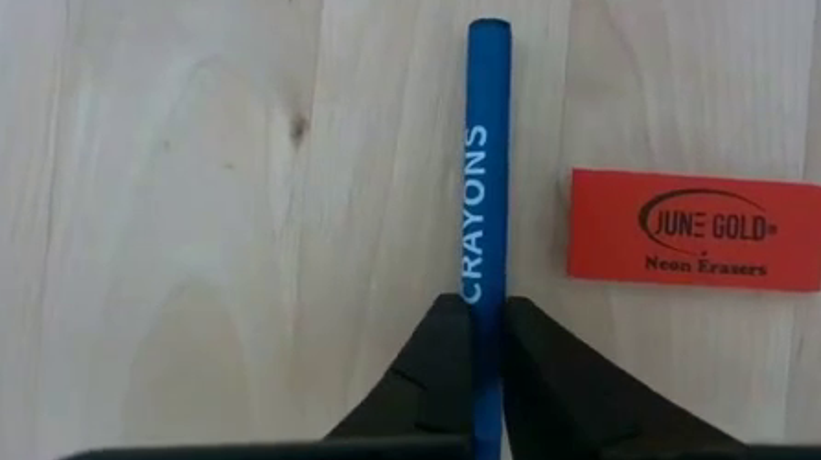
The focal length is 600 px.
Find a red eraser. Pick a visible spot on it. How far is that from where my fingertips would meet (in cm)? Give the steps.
Where the fingertips would meet: pixel (487, 332), depth ≈ 11.0 cm
Red eraser: pixel (698, 230), depth ≈ 9.8 cm
Ahead = object depth − fingertip depth = 9.8 − 11.0 = -1.2 cm
Right of the fingertips ≈ 3.4 cm
Down from the fingertips ≈ -1.9 cm
Total distance = √(ahead² + right² + down²) = √((-1.2)² + 3.4² + (-1.9)²) = 4.1 cm
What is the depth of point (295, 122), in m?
0.10
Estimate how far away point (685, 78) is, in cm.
10.3
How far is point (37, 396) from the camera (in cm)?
10.4
